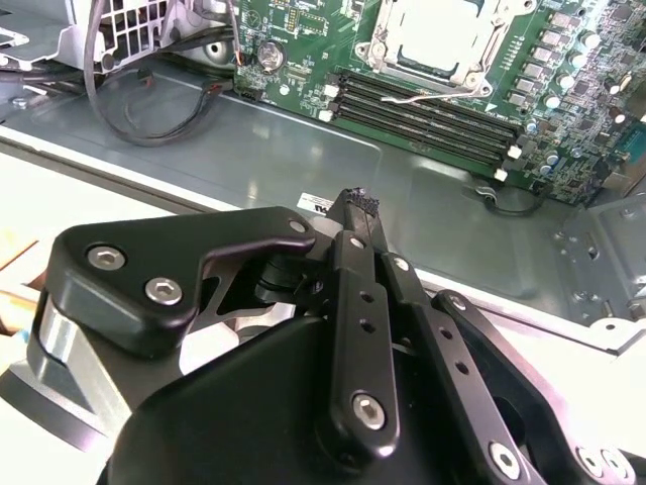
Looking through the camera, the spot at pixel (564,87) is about 26.6 cm away.
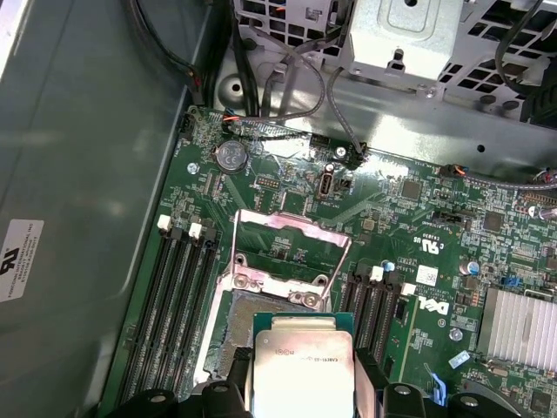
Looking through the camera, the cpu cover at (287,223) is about 22.8 cm away.
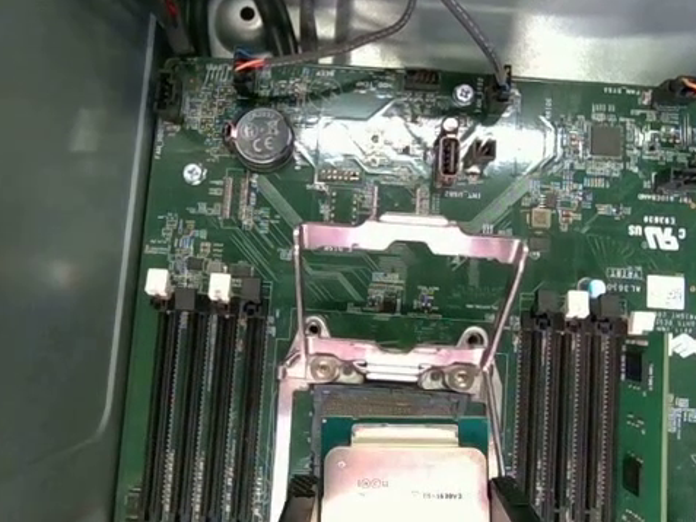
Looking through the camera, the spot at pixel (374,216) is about 20.4 cm away.
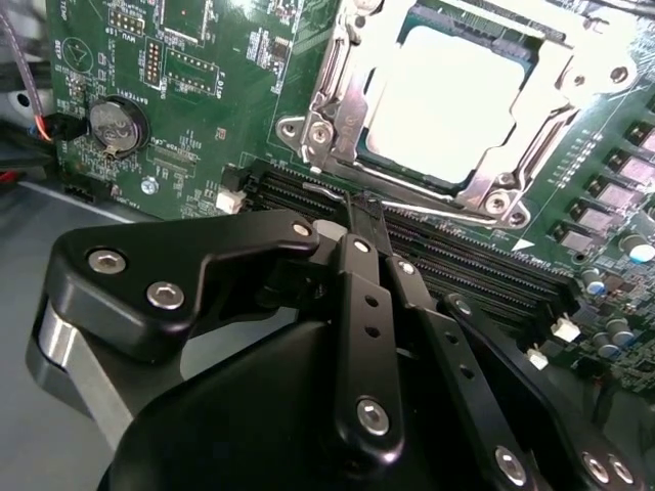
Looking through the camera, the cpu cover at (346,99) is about 13.7 cm away.
